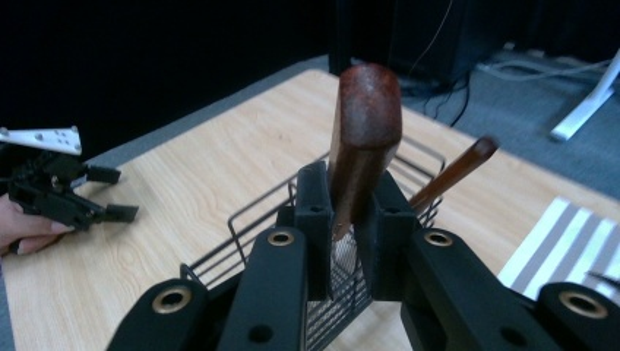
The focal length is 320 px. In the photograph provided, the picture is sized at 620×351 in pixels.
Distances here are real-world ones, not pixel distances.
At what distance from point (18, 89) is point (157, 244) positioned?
67.3 cm

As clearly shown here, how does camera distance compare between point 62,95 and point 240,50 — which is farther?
point 240,50

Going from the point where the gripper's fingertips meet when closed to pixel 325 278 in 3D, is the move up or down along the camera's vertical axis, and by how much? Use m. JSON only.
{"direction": "down", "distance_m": 0.018}

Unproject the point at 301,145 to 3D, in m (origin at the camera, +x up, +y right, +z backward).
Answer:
(0.049, -0.011, -0.508)

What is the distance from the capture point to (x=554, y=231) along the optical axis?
0.359m

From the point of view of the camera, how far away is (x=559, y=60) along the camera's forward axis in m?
1.817

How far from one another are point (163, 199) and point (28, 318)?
0.619ft

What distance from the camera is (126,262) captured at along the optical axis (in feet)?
1.253

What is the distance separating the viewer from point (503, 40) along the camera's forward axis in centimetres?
191.2

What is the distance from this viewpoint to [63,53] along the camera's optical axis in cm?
77.4

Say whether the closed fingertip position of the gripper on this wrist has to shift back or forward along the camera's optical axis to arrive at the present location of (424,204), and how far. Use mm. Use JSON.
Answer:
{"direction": "forward", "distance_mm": 106}

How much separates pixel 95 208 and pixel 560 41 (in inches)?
91.21

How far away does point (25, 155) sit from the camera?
1.131ft

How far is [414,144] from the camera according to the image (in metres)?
0.488

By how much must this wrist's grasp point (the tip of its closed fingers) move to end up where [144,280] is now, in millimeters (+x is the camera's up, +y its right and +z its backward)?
(-111, -198, -250)

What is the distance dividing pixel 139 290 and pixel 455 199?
394mm

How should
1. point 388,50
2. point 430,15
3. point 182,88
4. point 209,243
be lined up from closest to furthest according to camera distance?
point 209,243
point 182,88
point 430,15
point 388,50

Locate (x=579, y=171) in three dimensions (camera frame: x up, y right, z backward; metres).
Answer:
(0.018, 1.072, -1.244)

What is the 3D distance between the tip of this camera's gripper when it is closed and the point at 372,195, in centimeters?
2.9

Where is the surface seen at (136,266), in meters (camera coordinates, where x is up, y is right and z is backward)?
(-0.108, -0.205, -0.376)

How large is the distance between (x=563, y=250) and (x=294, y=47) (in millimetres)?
1188

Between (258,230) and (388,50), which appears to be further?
(388,50)

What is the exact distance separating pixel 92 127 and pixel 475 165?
1018mm

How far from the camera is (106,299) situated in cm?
35.1

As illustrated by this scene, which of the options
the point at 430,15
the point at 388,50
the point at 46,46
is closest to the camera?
the point at 46,46

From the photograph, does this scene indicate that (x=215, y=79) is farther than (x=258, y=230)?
Yes

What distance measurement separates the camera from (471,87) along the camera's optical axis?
5.672 feet
